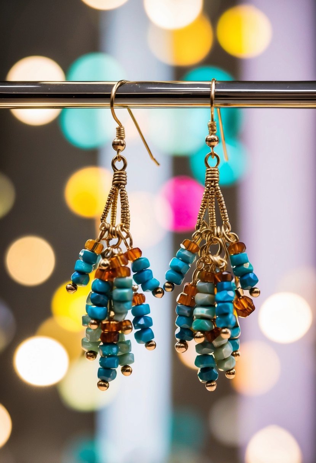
Question: I'd like the distance from the camera to the dangle earring at (x=212, y=280). Measure in cm.
Answer: 12.2

Question: Please report the distance between the lens and the ear wire hook at (x=133, y=119). Measure in cm.
Answer: 12.9

Question: Is the point at (x=284, y=34) out past 10 cm from the camera? (Y/N)
Answer: Y

Question: Guess how far the point at (x=128, y=50) is from the lens. Measure in cm.
Answer: 17.9

Question: depth of the point at (x=298, y=298)
Measure in cm.
Answer: 17.4

Question: Could you estimate how far the point at (x=134, y=73) is from the camera? Measure in cm.
Answer: 17.8

Question: Tell me how far it is between the dangle earring at (x=212, y=280) and the point at (x=298, y=298). Measure in cm.
Answer: 6.1

Question: Between the ear wire hook at (x=133, y=119) and the point at (x=134, y=73), how far is it? Measure in cm.
Answer: 5.4

